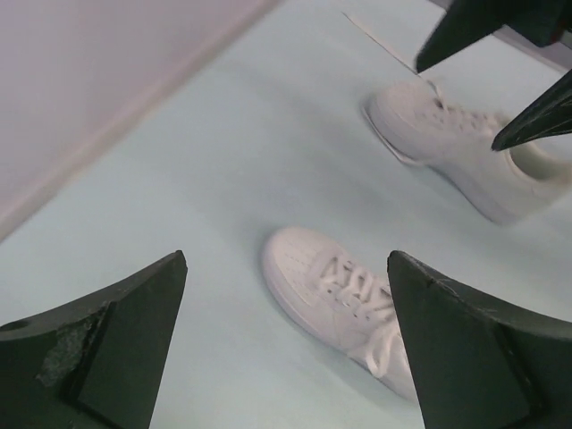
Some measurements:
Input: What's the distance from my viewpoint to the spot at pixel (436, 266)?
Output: 47.4 centimeters
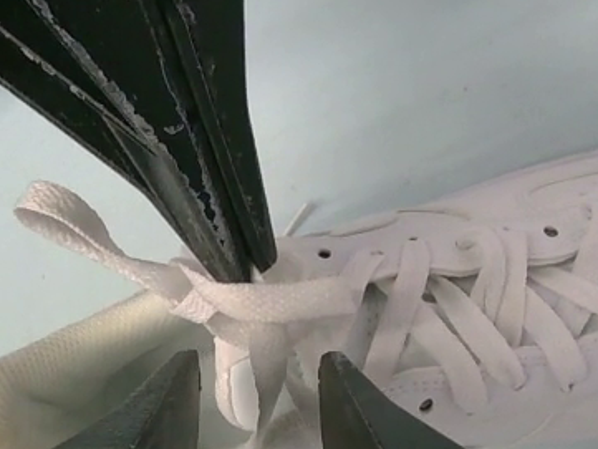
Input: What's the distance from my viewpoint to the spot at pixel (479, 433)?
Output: 17.0 centimeters
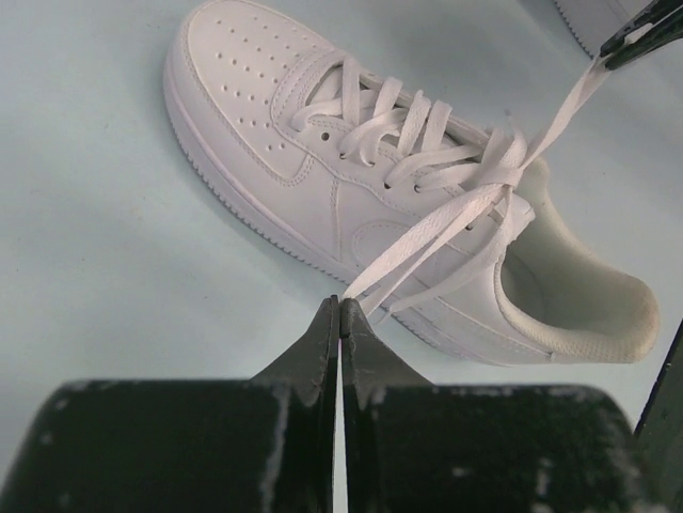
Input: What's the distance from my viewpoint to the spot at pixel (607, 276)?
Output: 21.0 centimeters
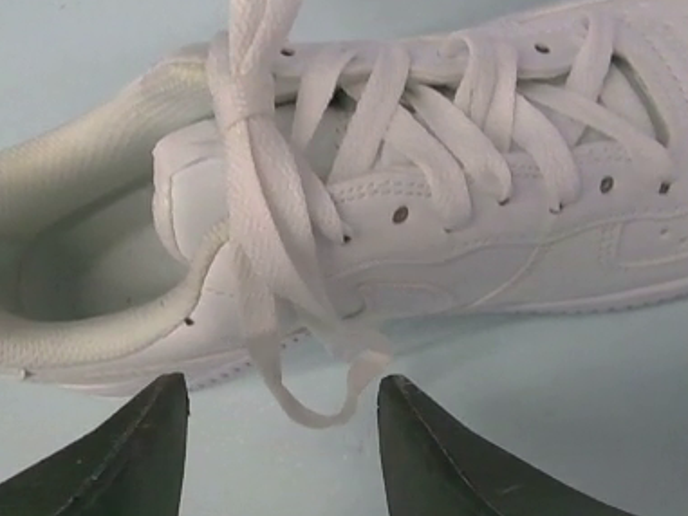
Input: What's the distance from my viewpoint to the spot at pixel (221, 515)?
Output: 24.2 centimeters
